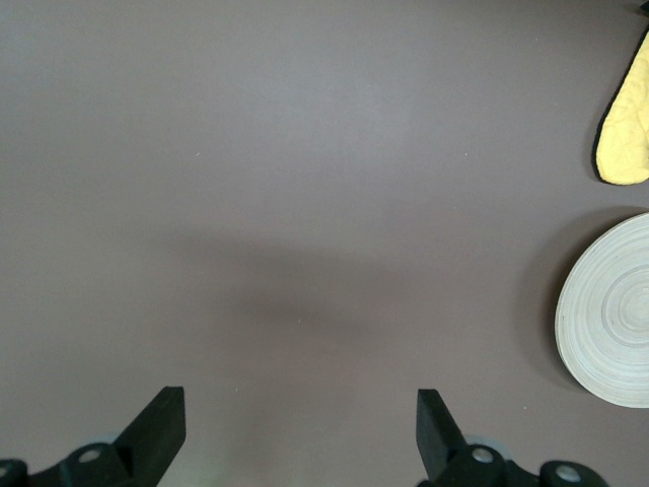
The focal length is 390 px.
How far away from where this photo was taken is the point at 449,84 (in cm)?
52.6

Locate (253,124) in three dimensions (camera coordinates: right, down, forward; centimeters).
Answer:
(-10.1, -16.7, 53.1)

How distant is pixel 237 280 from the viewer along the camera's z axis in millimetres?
571

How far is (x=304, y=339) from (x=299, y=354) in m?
0.026

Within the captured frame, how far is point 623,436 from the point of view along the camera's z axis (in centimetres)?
63.5

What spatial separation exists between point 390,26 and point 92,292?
56.0 cm

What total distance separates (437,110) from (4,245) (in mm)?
639

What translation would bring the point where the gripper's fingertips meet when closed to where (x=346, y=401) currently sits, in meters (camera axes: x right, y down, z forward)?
(0.039, 0.178, 0.450)

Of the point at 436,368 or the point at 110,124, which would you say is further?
the point at 436,368

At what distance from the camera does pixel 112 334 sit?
58.6cm

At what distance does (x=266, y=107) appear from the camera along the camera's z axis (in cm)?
52.7

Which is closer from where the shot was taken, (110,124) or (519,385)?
(110,124)

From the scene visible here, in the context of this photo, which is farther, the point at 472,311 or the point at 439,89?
the point at 472,311

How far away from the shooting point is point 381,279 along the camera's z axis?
0.576 meters

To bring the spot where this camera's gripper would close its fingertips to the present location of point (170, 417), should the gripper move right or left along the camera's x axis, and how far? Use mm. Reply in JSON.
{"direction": "left", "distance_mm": 45}

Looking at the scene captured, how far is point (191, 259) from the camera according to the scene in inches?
22.23

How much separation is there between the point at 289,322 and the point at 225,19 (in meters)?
0.421

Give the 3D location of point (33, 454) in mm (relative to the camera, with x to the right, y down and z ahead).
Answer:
(-468, 328, 622)

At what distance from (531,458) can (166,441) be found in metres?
0.697

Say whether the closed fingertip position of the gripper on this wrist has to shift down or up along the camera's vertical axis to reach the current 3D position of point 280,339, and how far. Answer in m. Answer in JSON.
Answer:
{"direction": "down", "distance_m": 0.075}

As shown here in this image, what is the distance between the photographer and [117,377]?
0.600m

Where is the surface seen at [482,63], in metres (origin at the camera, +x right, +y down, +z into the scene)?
(0.206, -0.247, 0.522)

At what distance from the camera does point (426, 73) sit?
523 mm

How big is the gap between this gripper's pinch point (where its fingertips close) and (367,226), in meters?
0.413

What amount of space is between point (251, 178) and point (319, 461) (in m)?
0.461
